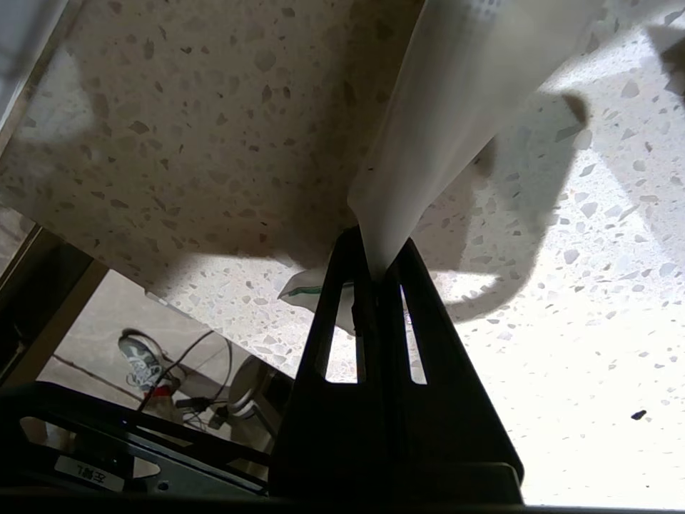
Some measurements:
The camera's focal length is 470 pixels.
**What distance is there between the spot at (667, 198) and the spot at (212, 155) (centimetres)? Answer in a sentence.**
The actual distance between the spot at (667, 198) and the spot at (212, 155) is close to 12.0 cm.

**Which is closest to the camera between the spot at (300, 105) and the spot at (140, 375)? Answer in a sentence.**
Of the spot at (300, 105) and the spot at (140, 375), the one in front from the camera's view is the spot at (300, 105).

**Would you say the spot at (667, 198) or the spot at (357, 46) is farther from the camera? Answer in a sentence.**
When the spot at (667, 198) and the spot at (357, 46) are compared by camera distance, the farther is the spot at (667, 198).

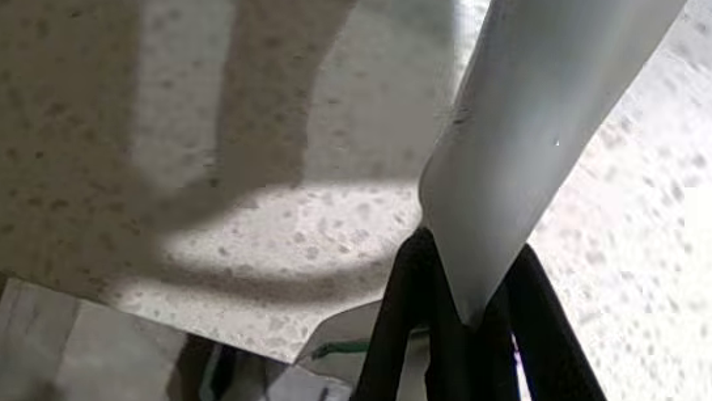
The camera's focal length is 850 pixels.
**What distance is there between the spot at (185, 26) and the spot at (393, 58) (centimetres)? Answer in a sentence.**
The actual distance between the spot at (185, 26) and the spot at (393, 58) is close to 5.2 cm.

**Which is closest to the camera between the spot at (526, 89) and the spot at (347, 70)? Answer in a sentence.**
Of the spot at (526, 89) and the spot at (347, 70), the one in front from the camera's view is the spot at (526, 89).

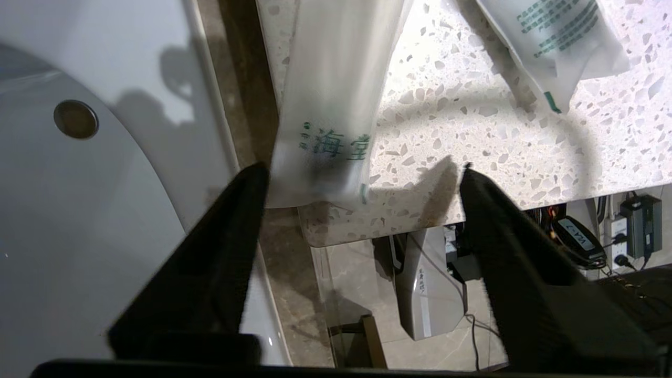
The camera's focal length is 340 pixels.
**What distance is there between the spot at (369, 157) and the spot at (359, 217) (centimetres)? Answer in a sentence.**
The actual distance between the spot at (369, 157) and the spot at (359, 217) is close to 3.1 cm.

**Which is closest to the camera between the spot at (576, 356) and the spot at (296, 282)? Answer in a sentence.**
Of the spot at (576, 356) and the spot at (296, 282), the one in front from the camera's view is the spot at (576, 356).

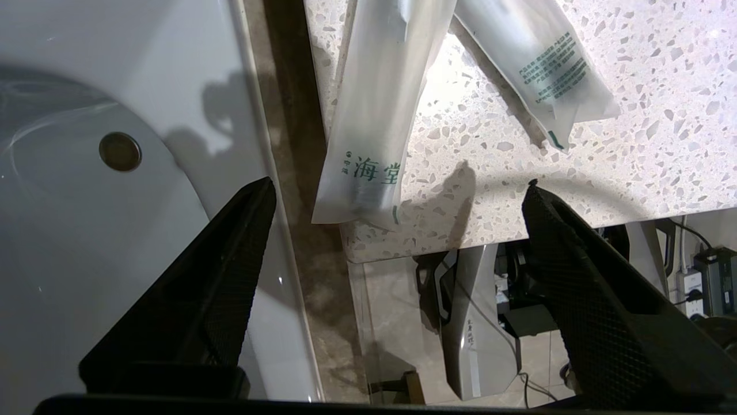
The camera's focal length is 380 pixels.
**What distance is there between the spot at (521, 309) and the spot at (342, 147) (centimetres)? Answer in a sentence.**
The actual distance between the spot at (521, 309) and the spot at (342, 147) is close to 100.5 cm.

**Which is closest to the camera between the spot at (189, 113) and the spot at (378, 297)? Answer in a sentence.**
Of the spot at (189, 113) and the spot at (378, 297), the one in front from the camera's view is the spot at (189, 113).

